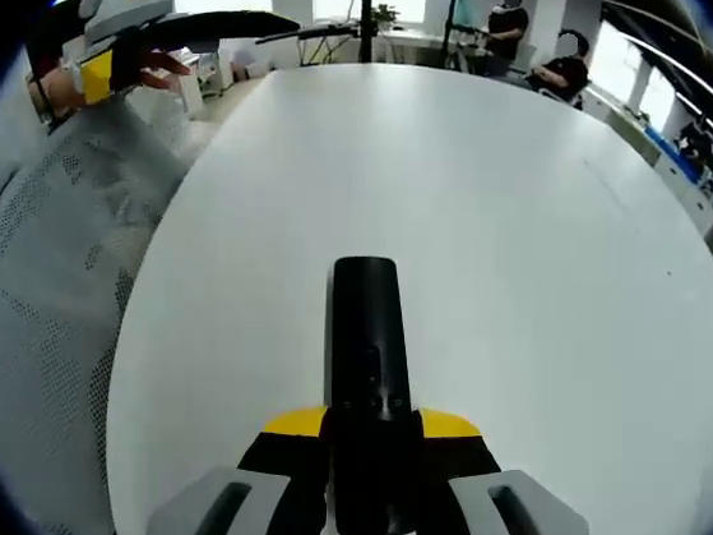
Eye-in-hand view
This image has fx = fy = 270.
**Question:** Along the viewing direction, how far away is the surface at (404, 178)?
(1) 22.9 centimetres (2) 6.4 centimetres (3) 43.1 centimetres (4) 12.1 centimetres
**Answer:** (1) 22.9 centimetres

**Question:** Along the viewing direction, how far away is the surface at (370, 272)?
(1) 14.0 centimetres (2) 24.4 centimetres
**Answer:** (1) 14.0 centimetres

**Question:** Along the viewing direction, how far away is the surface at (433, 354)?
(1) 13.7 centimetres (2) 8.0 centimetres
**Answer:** (1) 13.7 centimetres

